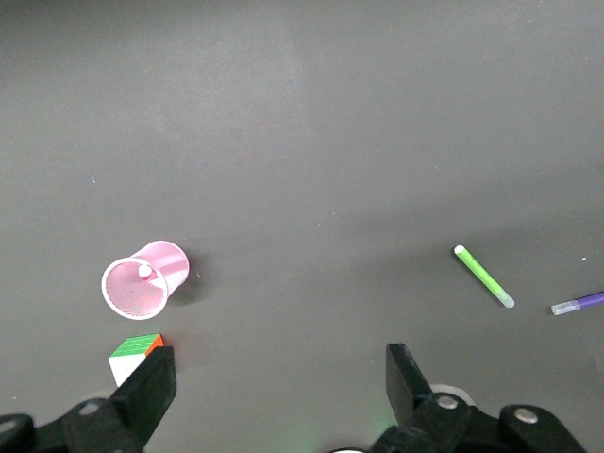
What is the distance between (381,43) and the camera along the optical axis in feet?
1.594

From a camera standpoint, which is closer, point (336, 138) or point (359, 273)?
point (336, 138)

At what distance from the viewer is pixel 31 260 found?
23.19 inches

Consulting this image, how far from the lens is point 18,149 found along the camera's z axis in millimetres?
545

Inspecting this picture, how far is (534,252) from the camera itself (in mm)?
549

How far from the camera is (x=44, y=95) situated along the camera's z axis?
0.523 m

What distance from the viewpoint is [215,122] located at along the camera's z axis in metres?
0.522

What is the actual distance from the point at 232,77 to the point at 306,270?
0.986 ft

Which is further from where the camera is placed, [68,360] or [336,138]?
[68,360]

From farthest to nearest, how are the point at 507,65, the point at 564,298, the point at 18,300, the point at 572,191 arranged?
1. the point at 18,300
2. the point at 564,298
3. the point at 572,191
4. the point at 507,65

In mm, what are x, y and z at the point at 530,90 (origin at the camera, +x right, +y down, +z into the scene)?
(307, -191, 493)

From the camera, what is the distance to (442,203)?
0.537 meters

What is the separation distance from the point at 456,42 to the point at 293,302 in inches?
17.26

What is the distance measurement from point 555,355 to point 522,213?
0.249 metres

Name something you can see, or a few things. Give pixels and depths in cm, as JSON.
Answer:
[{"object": "multicoloured puzzle cube", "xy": [135, 354], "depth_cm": 56.2}, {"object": "pink cup", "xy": [176, 261], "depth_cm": 55.3}]

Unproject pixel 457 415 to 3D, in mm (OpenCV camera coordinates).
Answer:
(41, 50, 99)

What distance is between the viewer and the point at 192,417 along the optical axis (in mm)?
654

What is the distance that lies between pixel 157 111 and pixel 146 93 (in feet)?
0.091
